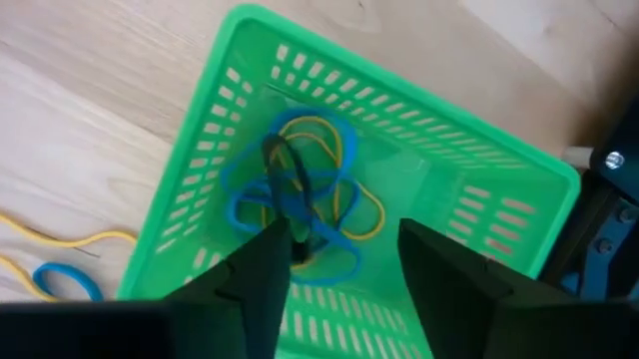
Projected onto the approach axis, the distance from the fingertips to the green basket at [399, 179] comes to 6.8 cm.
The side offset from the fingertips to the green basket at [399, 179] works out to 3.4 cm right.
